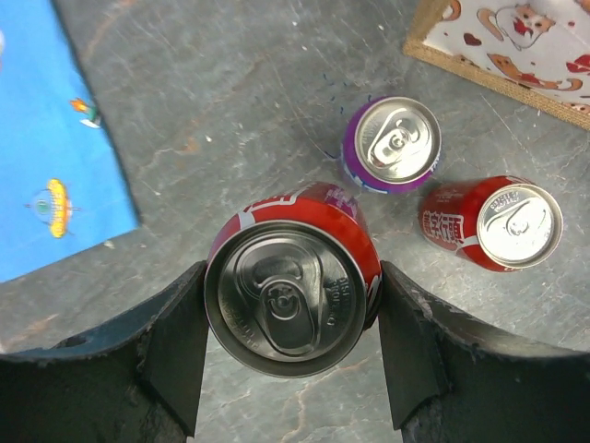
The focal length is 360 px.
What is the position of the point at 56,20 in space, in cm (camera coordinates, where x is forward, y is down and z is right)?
(33.0, -18.5, -22.6)

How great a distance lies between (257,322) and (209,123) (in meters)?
0.265

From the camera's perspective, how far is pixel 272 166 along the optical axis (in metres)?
0.342

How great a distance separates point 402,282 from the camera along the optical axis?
0.378ft

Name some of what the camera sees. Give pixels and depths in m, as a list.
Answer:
- worktop (230, 111): 0.340 m

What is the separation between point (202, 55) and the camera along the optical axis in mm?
337

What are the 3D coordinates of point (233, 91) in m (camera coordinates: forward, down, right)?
(0.338, -0.121, -0.063)

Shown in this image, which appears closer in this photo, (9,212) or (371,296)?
(371,296)

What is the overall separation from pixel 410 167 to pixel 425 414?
0.167 meters

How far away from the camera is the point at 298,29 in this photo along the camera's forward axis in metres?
0.332

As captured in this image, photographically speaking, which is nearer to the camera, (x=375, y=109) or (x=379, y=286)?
(x=379, y=286)

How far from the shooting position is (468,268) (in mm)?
341

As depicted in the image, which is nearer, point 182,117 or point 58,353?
point 58,353

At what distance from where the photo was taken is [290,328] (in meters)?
0.118

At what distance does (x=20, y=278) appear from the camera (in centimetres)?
35.9

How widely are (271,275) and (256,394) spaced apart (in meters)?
0.289

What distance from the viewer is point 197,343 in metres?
0.114

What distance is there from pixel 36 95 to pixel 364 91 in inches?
12.07
